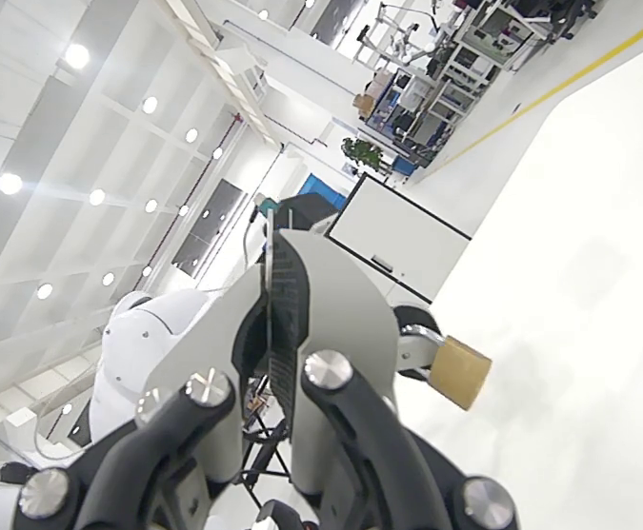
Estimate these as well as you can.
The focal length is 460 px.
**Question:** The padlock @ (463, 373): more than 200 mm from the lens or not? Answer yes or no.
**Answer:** Yes.

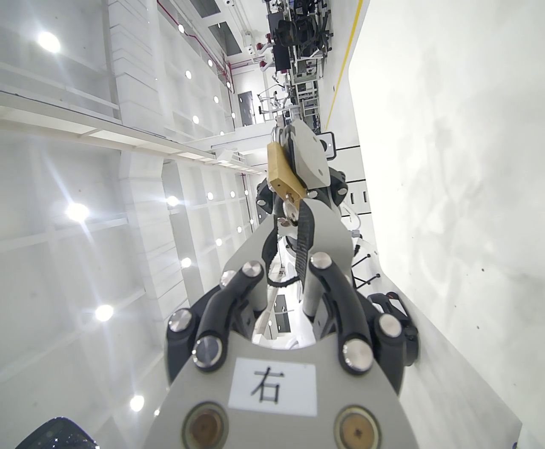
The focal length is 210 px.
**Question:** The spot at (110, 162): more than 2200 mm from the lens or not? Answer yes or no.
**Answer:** Yes.

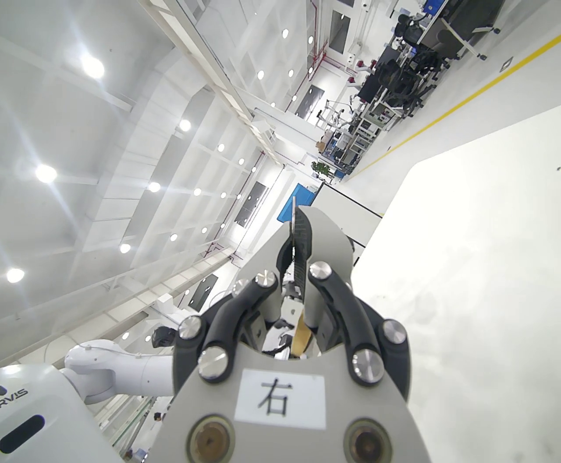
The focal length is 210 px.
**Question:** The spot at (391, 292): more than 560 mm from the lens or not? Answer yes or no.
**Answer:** No.

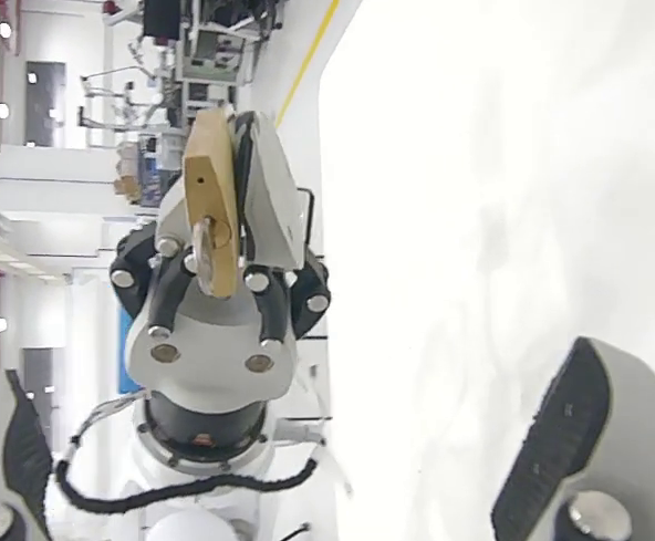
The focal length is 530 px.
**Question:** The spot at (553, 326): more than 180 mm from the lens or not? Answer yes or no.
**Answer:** Yes.

